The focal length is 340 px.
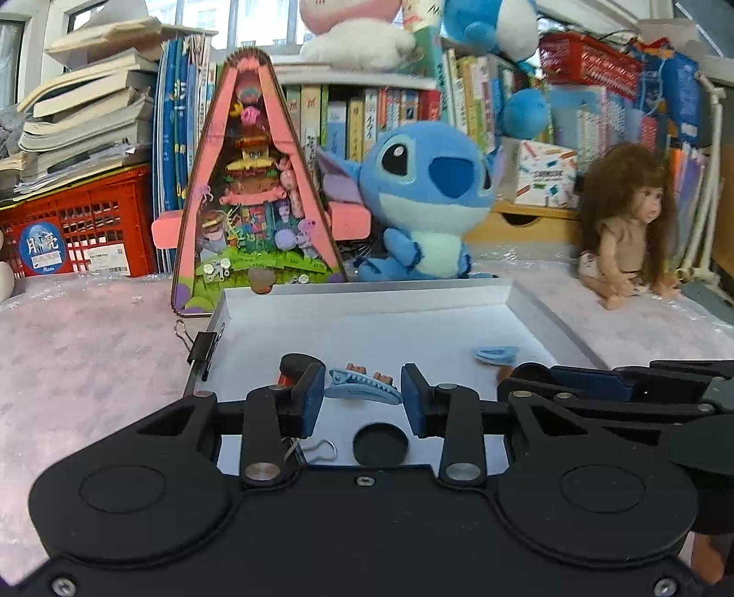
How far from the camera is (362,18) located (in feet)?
1.259

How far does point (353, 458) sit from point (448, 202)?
9.25 inches

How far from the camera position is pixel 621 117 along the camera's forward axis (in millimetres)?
436

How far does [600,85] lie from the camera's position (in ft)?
1.354

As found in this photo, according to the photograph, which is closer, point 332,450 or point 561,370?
point 561,370

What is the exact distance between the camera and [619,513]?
0.037 metres

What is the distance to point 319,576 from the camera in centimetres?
3.6

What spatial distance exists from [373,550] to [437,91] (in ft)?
1.430

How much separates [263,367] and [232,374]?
25 mm

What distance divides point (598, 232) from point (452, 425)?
487 mm

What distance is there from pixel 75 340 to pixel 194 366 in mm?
177

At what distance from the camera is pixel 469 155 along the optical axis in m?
0.299

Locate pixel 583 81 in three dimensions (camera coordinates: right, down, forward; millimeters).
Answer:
(376, -358, 419)

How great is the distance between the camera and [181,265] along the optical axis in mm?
292

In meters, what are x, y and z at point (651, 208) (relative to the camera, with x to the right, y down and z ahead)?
(0.408, -0.114, 0.351)

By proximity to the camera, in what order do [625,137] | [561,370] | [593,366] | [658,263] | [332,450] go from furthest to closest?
[625,137] > [658,263] > [593,366] > [332,450] > [561,370]

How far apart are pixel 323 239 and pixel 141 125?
0.255 meters

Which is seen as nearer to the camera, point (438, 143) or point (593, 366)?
point (593, 366)

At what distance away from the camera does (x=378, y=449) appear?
18.7 cm

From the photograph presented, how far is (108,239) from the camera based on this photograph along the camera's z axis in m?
0.337

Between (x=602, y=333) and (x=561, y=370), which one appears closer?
(x=561, y=370)

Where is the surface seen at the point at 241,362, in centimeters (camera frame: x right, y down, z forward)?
(-9.6, 5.7, 25.0)

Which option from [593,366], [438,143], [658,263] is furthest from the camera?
[658,263]
